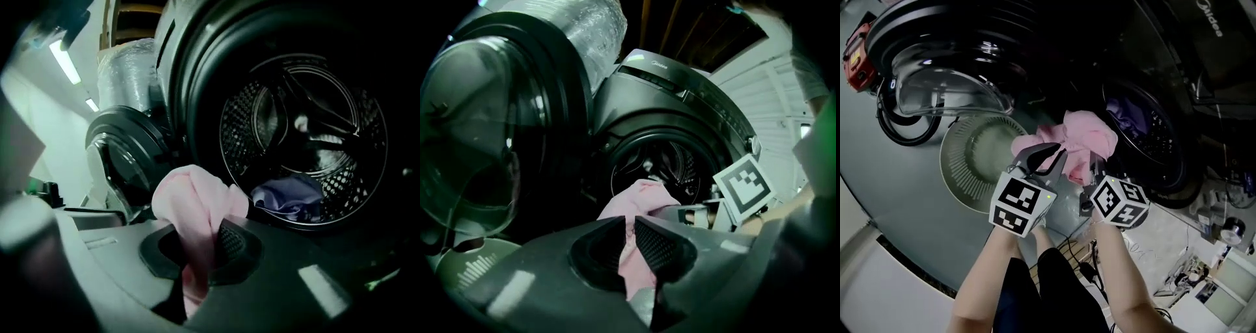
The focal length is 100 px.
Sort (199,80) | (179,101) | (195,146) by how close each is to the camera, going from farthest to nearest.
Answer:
(195,146) > (179,101) > (199,80)

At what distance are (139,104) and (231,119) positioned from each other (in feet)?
1.248

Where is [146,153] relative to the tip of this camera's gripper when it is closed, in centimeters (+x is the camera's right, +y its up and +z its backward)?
(-15.3, 8.1, -12.4)

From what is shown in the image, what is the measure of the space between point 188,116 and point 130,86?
36.1 cm

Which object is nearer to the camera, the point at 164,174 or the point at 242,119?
the point at 164,174

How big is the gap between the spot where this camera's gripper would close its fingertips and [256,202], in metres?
0.205

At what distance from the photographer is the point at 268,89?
347 mm

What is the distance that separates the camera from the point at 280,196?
0.731ft

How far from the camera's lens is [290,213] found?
0.658 feet

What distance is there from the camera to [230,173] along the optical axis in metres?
0.300

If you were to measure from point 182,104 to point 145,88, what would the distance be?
30.6cm

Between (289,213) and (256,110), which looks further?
(256,110)

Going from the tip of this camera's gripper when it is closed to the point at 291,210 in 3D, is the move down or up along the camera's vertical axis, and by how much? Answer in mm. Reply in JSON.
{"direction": "down", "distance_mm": 70}

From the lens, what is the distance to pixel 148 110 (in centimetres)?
32.7

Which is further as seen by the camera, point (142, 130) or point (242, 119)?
point (242, 119)

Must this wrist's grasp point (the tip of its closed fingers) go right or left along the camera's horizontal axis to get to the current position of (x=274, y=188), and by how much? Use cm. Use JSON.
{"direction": "right", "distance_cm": 19.0}

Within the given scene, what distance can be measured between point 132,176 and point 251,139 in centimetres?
56.5

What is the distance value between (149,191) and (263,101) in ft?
2.043

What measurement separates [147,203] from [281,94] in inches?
26.75

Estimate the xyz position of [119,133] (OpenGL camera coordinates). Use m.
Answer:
(-0.237, 0.083, -0.202)

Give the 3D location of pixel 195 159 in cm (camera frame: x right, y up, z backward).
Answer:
(-3.1, 1.2, -23.6)

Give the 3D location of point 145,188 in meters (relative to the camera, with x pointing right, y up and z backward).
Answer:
(-0.183, -0.072, -0.257)

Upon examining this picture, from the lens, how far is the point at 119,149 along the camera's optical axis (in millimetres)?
205

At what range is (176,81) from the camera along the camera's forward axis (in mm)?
139

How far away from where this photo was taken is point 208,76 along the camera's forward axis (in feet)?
0.329

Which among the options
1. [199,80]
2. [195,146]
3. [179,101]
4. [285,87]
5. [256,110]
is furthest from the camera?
[256,110]

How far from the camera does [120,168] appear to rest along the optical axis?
0.207 m
